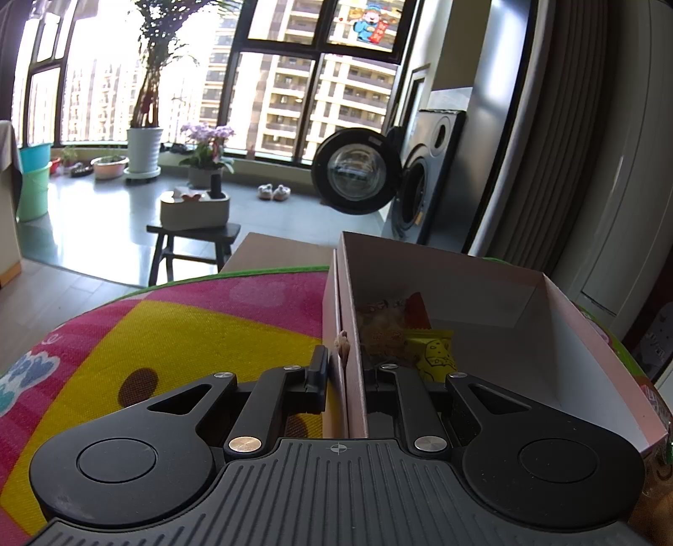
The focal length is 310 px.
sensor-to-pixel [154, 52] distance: 5.3 feet.
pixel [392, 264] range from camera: 0.7 feet.
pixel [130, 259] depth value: 3.7 feet.
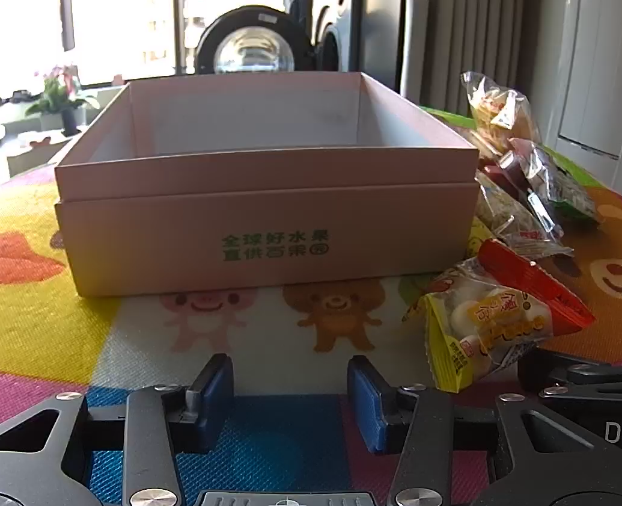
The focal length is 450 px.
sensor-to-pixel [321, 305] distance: 0.7 feet.
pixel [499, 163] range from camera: 1.0 feet.
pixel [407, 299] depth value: 0.7 feet.
